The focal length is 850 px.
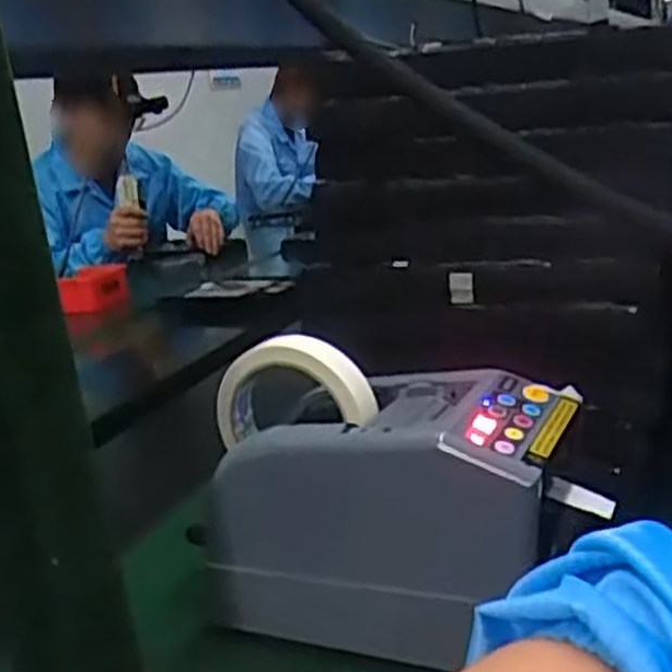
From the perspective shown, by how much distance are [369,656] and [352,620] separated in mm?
21

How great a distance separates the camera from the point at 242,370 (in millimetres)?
496

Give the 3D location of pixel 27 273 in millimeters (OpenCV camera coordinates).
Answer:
(-123, -25, 337)

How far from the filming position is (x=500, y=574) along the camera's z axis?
41.1cm

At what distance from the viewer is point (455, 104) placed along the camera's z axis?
1.883ft

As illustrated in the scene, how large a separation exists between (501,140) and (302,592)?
0.324m

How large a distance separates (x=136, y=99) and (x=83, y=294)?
2.120ft

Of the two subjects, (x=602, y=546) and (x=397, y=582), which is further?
(x=397, y=582)

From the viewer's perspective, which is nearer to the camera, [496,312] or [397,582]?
[397,582]

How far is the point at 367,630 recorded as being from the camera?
0.450 m

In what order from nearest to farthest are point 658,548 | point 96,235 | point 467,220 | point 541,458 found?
point 658,548 < point 541,458 < point 467,220 < point 96,235

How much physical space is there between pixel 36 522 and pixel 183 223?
1.934 metres

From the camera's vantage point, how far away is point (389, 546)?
1.414ft

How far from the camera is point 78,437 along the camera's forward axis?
14.10 inches

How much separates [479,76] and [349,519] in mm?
294

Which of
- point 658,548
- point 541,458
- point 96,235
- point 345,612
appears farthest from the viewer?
point 96,235

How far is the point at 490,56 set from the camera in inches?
21.19

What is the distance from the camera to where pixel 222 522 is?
18.86 inches

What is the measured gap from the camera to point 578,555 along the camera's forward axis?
29.8 cm

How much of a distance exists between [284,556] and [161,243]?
5.922ft

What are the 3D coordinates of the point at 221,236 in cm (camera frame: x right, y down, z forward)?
(-26.7, -23.1, 198.8)

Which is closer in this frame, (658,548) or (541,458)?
(658,548)

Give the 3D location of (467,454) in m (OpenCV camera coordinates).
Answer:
(0.062, 0.056, 0.401)
